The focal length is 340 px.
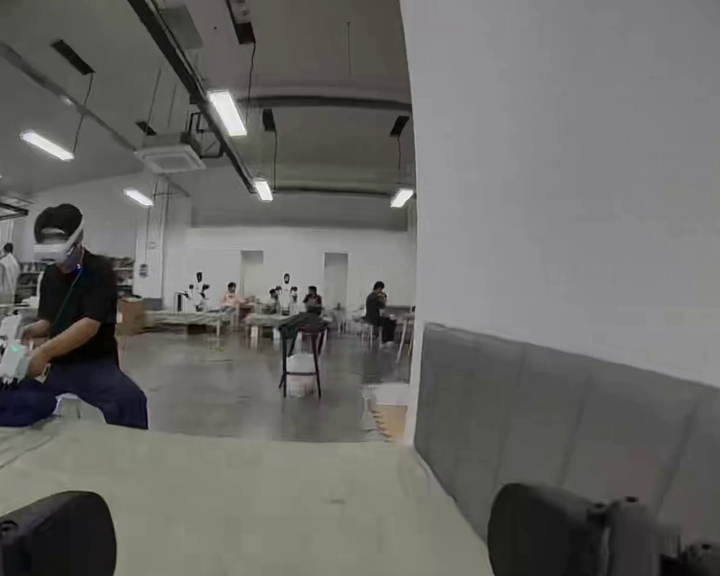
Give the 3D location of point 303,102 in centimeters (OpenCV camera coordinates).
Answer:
(-70.4, -269.2, 443.5)

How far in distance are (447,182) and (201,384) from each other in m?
3.12

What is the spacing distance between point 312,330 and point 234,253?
588.6cm

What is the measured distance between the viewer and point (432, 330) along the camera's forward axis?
3.071 ft

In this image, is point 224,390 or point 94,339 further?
point 224,390

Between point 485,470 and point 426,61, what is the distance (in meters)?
1.51

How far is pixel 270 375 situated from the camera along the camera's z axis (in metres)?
3.85

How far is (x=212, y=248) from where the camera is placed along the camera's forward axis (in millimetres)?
8061

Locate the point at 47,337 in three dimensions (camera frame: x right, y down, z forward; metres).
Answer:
(-1.349, 0.182, 1.040)

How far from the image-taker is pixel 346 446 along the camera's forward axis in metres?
0.96

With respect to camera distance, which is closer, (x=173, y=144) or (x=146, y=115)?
(x=173, y=144)

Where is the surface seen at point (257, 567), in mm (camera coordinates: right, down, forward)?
(-146, 446, 403)

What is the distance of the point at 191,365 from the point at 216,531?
4.04m

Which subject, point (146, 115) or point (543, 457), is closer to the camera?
point (543, 457)

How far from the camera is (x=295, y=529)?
523mm

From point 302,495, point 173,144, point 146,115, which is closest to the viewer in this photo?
point 302,495

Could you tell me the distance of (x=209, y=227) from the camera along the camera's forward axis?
8.11 metres

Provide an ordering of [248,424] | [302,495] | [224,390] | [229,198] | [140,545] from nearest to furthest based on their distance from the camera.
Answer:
[140,545] → [302,495] → [248,424] → [224,390] → [229,198]

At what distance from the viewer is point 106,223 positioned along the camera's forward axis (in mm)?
7719

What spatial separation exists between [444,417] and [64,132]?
9.97m

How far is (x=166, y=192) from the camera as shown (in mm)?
8021

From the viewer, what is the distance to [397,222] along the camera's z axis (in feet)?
29.94

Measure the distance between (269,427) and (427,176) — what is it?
6.359ft
